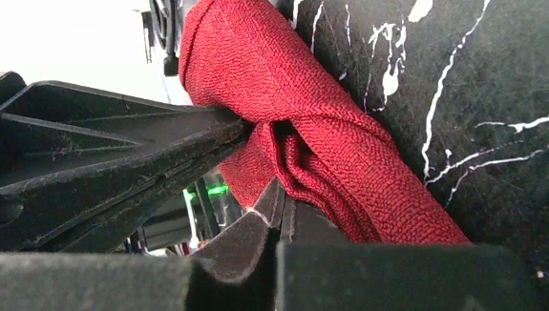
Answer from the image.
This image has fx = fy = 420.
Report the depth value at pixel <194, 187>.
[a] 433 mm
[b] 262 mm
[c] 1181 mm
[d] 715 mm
[a]
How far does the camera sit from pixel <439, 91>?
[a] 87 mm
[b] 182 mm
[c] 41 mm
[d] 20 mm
[a]
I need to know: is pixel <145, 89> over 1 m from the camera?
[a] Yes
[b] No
[b]
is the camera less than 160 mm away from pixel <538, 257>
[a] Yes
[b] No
[a]
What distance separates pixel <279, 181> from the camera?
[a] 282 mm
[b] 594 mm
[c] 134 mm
[c]
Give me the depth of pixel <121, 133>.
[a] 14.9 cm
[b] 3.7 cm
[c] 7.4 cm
[a]
